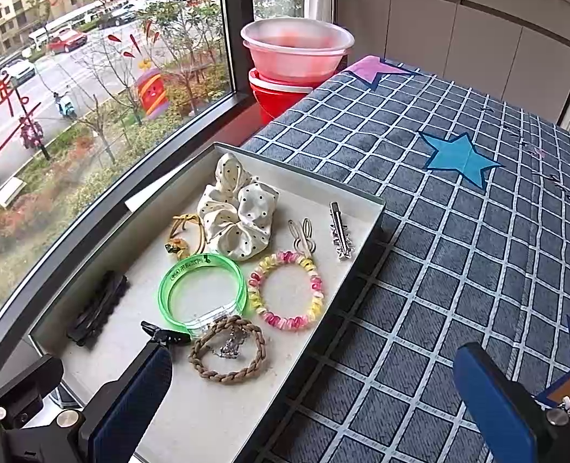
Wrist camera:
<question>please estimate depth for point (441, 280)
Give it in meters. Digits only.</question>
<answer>0.281</answer>
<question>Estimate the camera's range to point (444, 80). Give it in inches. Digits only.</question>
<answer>22.9</answer>
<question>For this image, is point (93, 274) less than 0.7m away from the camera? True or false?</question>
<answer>true</answer>
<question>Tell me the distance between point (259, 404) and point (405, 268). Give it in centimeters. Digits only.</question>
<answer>17.6</answer>
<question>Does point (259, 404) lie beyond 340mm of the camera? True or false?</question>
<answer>false</answer>
